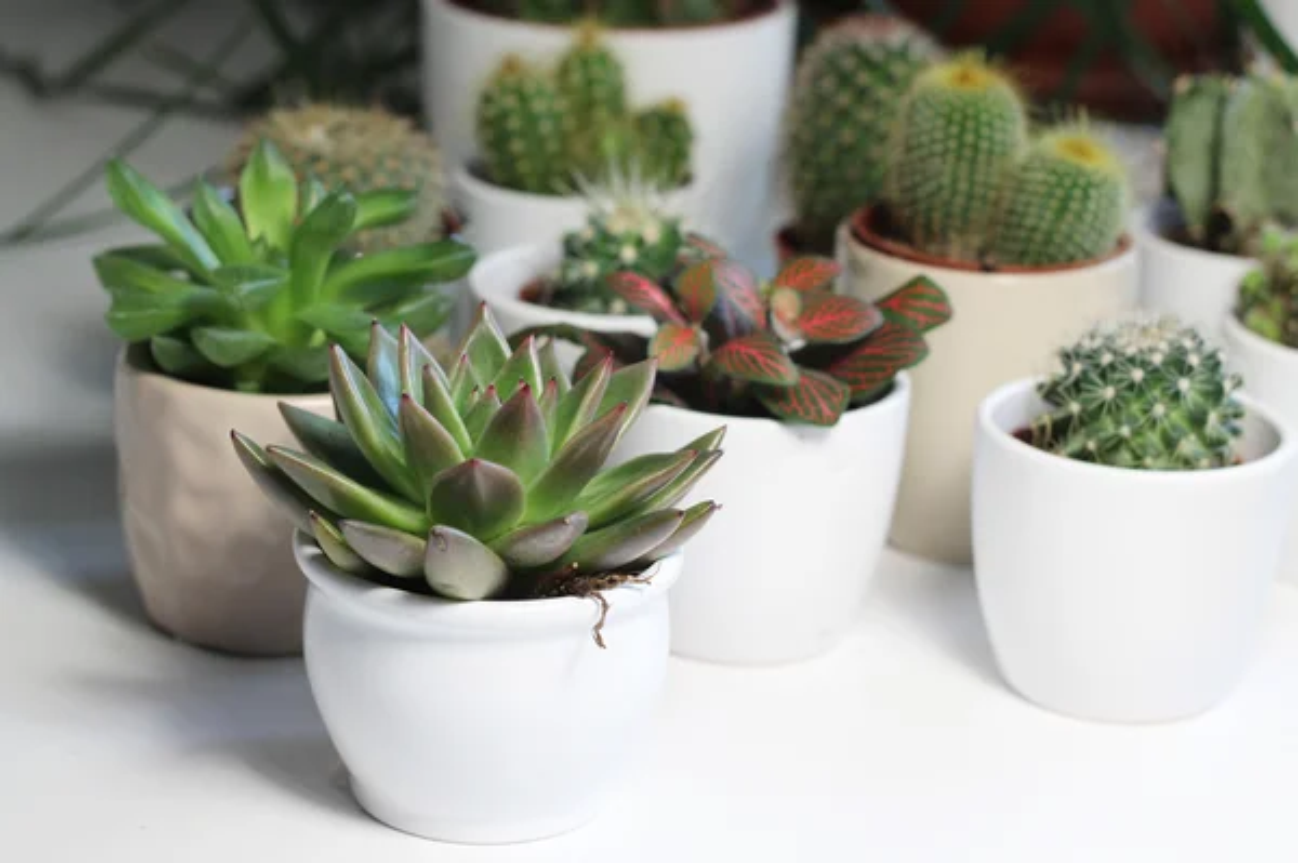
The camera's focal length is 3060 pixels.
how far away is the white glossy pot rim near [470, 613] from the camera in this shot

69.6 cm.

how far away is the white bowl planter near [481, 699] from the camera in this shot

70.5 cm.

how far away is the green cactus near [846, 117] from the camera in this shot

101.2 cm.

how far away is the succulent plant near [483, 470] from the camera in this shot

68.0 cm.

